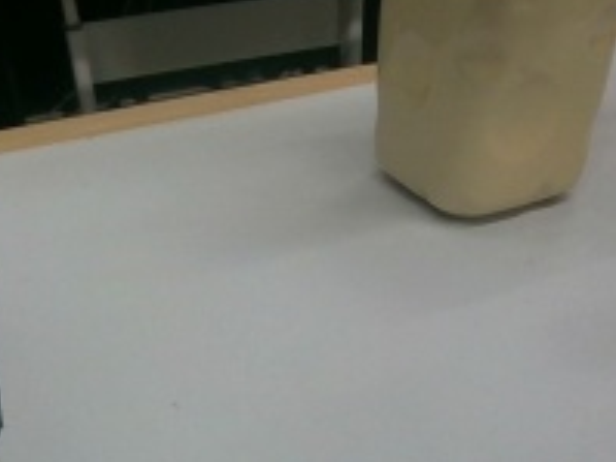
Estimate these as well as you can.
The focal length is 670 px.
The additional distance from the camera to the cup at pixel (503, 63), beyond the point at (605, 429), is seven centimetres.
In camera coordinates, the point at (156, 289) has a depth of twenty-seven centimetres.
Along the camera's viewing axis, the point at (168, 181) is thirty-six centimetres out.
Measured in 3D, the distance from the point at (156, 289) to the point at (595, 57) is twenty-one centimetres.
The point at (595, 57) sits thirty centimetres from the camera.
The scene depth at the point at (51, 178) is thirty-seven centimetres.
